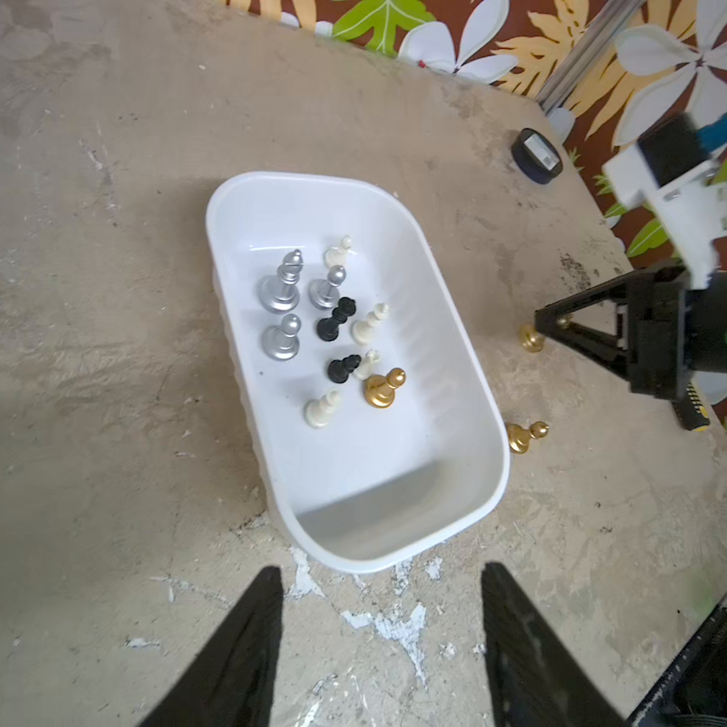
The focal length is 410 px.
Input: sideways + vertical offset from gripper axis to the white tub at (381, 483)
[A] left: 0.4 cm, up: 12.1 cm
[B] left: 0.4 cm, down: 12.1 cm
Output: [B]
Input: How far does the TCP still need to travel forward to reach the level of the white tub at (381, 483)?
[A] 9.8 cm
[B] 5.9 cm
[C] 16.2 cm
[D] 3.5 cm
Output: [C]
